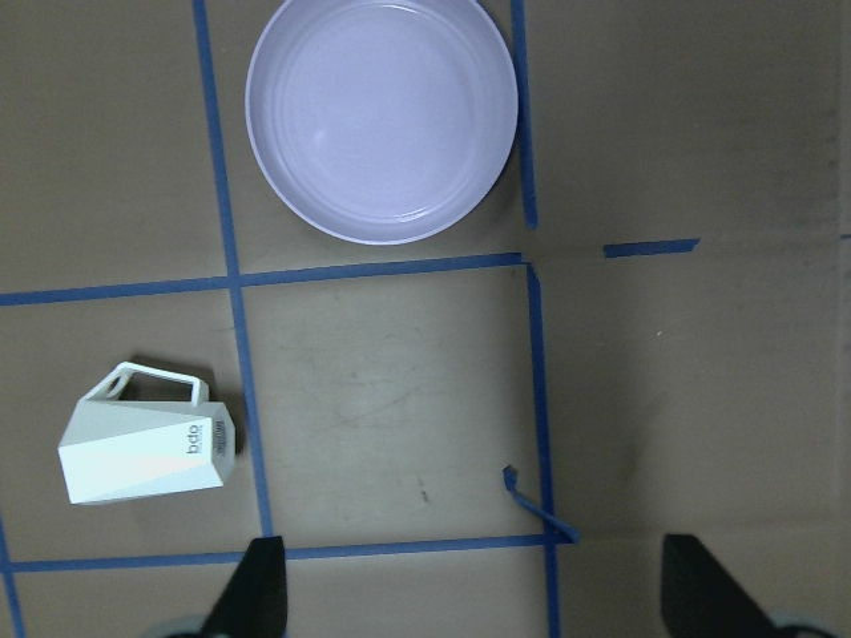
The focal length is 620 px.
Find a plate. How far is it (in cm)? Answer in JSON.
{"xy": [382, 103], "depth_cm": 46.5}
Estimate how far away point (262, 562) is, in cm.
13.1
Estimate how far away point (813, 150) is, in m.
0.464
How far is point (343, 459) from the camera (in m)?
0.516
